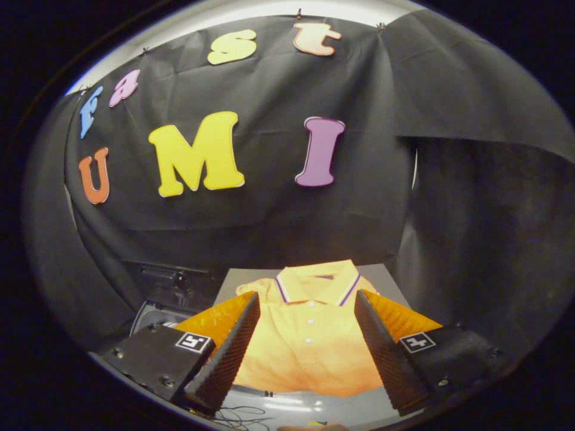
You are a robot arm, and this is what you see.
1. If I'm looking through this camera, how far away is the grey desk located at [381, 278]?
approx. 335 mm
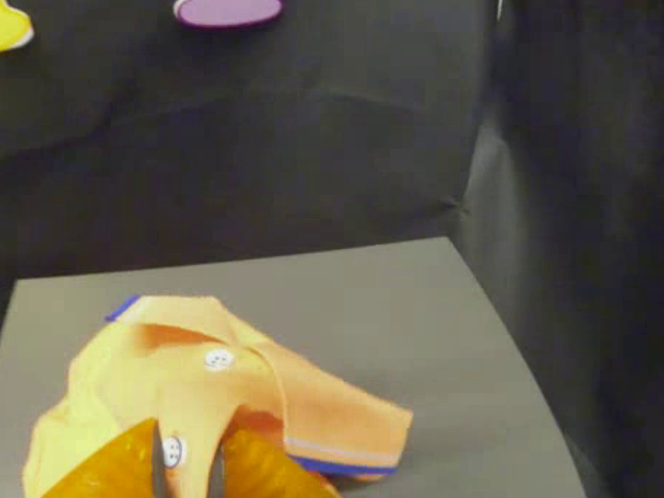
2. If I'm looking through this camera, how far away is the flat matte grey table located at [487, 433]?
approx. 258 mm
